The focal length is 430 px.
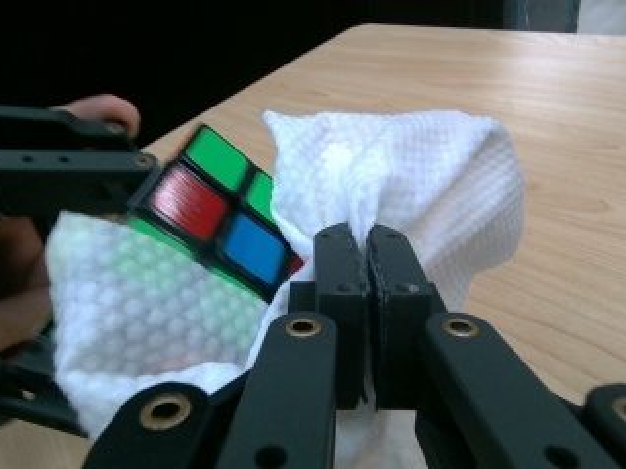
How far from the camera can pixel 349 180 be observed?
114 mm

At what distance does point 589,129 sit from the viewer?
11.92 inches

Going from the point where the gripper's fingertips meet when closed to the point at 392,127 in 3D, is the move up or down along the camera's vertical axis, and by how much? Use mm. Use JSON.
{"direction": "up", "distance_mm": 38}

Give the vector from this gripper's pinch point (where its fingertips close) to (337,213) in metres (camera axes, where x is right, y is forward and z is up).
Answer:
(-0.005, 0.000, 0.012)

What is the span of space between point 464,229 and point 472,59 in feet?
1.260

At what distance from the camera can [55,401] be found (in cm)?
9.3

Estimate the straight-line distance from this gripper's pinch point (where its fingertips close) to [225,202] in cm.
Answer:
4.5

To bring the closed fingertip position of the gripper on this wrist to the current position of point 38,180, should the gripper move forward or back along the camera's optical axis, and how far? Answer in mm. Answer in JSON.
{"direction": "forward", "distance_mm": 20}

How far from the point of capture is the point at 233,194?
123 mm

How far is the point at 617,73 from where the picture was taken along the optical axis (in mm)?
350

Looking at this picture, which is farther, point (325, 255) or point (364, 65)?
point (364, 65)

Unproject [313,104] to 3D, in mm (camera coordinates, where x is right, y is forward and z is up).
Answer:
(1, 450, 138)

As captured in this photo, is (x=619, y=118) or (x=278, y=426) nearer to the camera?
(x=278, y=426)

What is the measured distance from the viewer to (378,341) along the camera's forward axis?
0.252 ft

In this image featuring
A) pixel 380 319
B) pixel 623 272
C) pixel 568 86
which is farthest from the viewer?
pixel 568 86

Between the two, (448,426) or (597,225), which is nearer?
(448,426)

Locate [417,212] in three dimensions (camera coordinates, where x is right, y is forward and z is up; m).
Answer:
(0.027, 0.110, 0.006)

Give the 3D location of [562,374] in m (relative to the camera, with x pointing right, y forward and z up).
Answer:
(0.110, 0.184, -0.062)

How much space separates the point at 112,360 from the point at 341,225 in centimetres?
5.7

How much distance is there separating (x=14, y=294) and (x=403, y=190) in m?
0.144

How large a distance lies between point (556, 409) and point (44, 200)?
147 mm

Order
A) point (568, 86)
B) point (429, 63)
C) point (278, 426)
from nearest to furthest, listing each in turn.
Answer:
1. point (278, 426)
2. point (568, 86)
3. point (429, 63)

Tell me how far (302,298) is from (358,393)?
0.021m

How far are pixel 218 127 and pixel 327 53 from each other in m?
0.192

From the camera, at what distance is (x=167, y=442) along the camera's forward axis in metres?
0.049

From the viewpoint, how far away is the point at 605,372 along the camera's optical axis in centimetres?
17.9

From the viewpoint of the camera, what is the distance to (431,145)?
122mm
